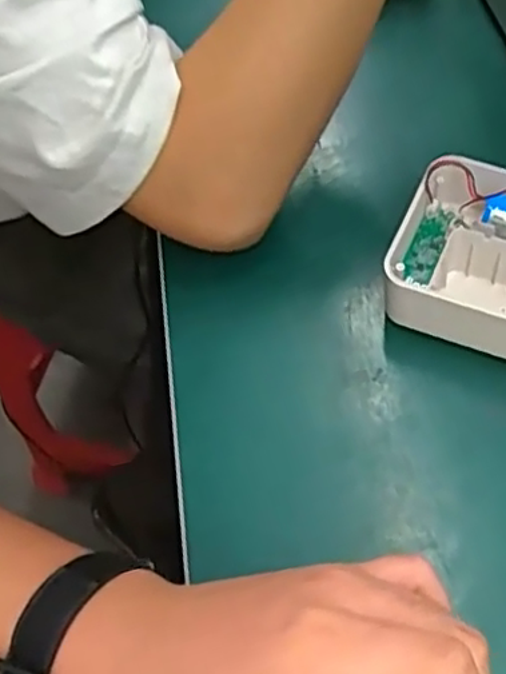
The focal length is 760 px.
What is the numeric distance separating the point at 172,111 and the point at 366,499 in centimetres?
21.4

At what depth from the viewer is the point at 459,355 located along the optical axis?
40.8 centimetres

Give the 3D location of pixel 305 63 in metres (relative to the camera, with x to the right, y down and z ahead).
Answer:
(0.027, -0.133, 0.380)

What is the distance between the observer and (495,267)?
16.23 inches

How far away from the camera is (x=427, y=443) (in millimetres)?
383

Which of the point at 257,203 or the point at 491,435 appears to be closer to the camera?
the point at 491,435

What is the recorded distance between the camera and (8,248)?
639 mm

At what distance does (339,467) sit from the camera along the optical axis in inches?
15.36

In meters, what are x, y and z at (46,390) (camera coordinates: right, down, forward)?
(-0.314, 0.086, 1.238)

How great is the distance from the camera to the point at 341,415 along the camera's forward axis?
402 millimetres

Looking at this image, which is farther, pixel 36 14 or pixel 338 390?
pixel 338 390

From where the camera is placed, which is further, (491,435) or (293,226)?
(293,226)

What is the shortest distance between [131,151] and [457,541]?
25.0cm

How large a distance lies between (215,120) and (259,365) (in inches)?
5.17

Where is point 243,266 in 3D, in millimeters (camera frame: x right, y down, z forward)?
(-4, -41, 464)

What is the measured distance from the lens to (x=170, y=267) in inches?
18.05

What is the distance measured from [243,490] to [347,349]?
0.10 metres

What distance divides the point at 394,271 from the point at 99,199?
158 millimetres

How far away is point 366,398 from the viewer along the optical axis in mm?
404

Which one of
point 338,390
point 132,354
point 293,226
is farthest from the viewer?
point 132,354

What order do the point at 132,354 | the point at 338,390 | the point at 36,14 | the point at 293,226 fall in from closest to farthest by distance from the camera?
1. the point at 36,14
2. the point at 338,390
3. the point at 293,226
4. the point at 132,354

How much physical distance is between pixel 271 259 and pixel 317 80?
4.52 inches

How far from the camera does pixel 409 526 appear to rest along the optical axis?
1.193 ft
